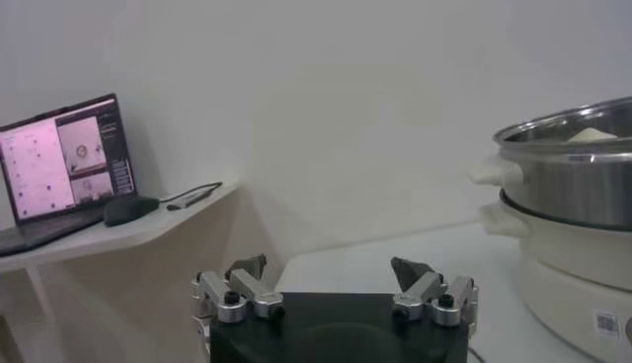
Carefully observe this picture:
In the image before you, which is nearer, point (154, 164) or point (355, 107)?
point (355, 107)

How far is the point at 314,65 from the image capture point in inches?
27.42

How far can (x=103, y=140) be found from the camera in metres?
0.740

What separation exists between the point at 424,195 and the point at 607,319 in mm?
438

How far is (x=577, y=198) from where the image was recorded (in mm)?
280

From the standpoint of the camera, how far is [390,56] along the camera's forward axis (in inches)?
26.37

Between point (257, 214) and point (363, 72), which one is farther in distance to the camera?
point (257, 214)

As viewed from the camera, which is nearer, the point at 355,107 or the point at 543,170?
the point at 543,170

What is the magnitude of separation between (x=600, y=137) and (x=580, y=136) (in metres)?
0.020

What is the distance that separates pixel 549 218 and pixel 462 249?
0.311 meters

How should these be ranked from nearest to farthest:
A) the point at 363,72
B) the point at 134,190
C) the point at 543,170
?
the point at 543,170 < the point at 363,72 < the point at 134,190

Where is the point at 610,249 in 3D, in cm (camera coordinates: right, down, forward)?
(24.4, 5.5, 26.8)

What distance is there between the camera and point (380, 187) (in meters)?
0.725

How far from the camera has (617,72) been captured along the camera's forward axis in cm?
60.2

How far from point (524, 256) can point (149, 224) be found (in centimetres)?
51.0

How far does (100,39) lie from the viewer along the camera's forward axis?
0.761 metres

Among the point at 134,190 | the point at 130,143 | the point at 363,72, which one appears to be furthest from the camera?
the point at 130,143

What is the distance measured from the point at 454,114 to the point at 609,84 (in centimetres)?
27.8

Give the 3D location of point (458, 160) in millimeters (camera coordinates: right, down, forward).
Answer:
(300, -48, 688)

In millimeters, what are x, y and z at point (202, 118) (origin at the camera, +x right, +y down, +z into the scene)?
(-269, -150, 759)

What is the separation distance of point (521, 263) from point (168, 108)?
76.2 cm

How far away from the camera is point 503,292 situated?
1.486 ft

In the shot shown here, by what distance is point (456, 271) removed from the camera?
533mm
